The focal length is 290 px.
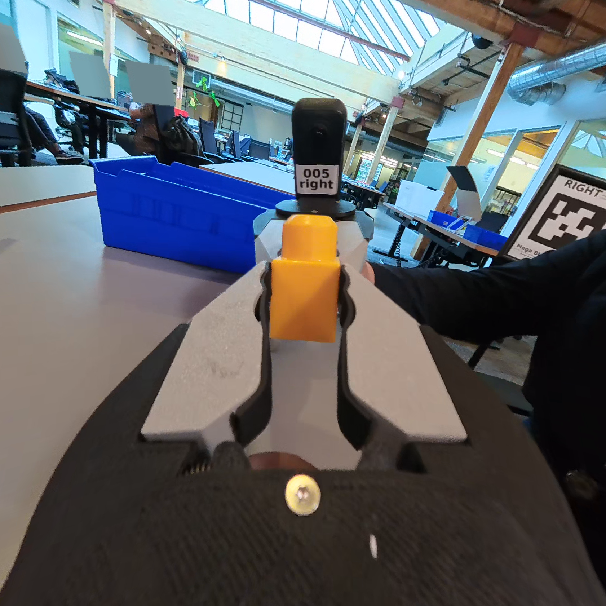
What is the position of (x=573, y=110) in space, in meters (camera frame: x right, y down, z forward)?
(3.484, -2.476, 3.614)

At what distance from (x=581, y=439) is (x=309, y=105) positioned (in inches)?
17.20

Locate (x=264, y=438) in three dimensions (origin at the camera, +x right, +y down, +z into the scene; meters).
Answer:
(-0.025, 0.090, 0.197)

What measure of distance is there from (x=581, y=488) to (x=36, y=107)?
5520 mm

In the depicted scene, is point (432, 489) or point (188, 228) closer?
point (432, 489)

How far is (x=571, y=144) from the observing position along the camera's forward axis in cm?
374.8

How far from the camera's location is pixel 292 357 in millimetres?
281

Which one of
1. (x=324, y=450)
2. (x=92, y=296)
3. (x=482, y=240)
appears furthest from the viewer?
(x=482, y=240)

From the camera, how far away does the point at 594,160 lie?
3.741 meters

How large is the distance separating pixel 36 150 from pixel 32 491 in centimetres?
455.6

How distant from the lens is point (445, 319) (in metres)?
0.397

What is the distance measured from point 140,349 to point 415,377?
0.743 ft

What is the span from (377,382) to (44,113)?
5.500 meters

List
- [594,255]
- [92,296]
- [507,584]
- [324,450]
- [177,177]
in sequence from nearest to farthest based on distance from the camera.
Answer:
[507,584] < [324,450] < [92,296] < [594,255] < [177,177]

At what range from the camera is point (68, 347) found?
21.7cm

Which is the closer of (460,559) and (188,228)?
(460,559)

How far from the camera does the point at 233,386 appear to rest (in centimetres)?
7.4

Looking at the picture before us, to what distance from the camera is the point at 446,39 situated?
179.05 inches

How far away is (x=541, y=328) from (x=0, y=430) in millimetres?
546

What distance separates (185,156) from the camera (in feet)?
6.743

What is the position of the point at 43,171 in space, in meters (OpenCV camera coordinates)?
(-0.535, -0.271, 0.596)

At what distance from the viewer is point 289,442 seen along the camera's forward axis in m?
0.200
